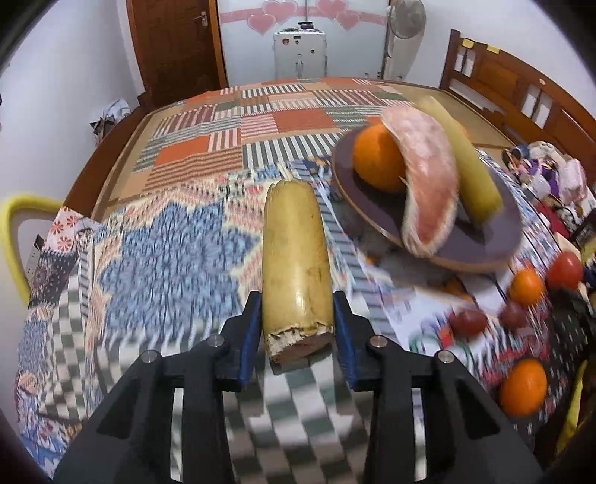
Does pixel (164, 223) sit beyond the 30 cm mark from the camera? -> no
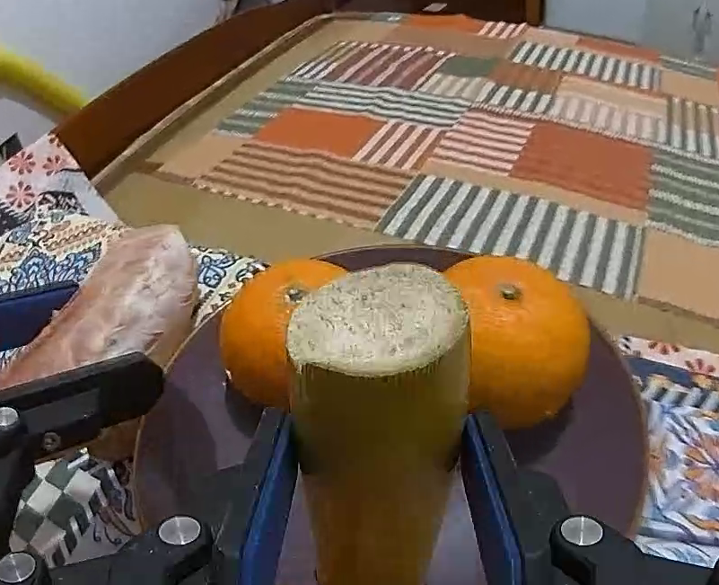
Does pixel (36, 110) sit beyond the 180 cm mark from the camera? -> no
